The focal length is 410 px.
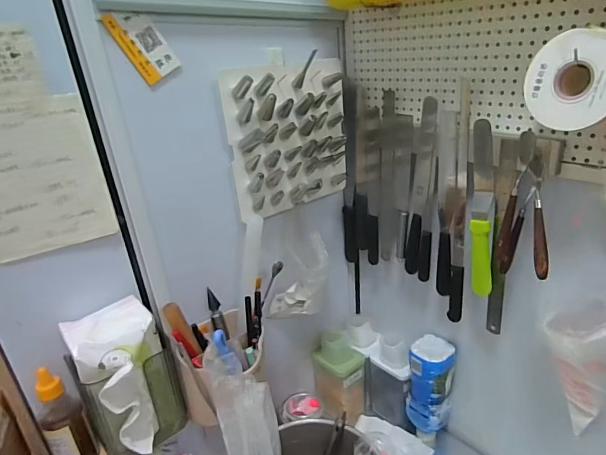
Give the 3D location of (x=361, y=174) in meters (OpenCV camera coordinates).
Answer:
(0.119, -0.105, 0.810)

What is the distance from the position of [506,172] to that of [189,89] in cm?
47.1

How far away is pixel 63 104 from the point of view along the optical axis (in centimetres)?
56.0

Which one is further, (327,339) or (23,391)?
(327,339)

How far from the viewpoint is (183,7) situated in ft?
1.920

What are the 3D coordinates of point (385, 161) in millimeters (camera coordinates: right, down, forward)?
(152, -121, 740)

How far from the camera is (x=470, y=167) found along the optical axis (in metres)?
0.609

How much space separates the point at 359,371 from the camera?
890 mm

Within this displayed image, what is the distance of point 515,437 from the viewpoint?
0.734m

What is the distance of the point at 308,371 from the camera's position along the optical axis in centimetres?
90.1

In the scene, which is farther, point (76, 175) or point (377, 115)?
point (377, 115)

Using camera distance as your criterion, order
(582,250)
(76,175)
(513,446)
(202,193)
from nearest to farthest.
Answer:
(582,250) → (76,175) → (202,193) → (513,446)

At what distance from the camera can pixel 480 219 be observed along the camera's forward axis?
0.601m

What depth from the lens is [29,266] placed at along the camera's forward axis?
23.39 inches

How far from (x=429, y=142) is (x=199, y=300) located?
45.8cm

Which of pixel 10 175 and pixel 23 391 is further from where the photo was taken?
pixel 23 391

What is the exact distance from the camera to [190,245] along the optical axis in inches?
26.28

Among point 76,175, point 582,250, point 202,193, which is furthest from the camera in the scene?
point 202,193

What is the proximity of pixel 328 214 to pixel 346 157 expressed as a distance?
12.7cm

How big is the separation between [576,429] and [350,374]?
1.388 ft

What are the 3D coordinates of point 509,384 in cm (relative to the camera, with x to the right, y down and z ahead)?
(38.0, 28.7, 70.8)

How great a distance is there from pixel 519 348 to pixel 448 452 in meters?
0.341

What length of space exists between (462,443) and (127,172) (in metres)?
0.840
